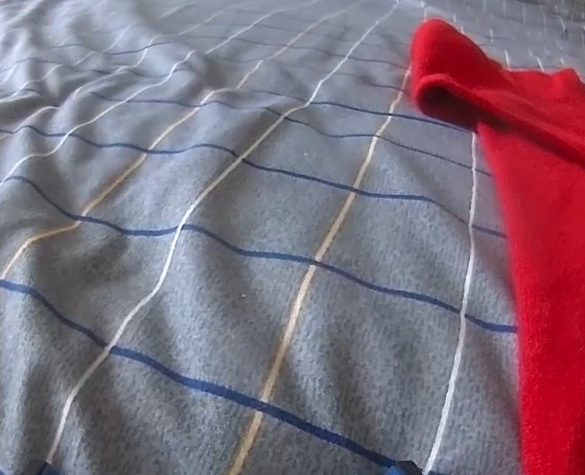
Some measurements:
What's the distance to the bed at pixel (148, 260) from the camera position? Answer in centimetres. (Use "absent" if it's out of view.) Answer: 15.2 centimeters, roughly.
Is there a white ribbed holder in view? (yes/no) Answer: no
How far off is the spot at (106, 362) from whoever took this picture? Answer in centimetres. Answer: It's about 11.9 centimeters away.
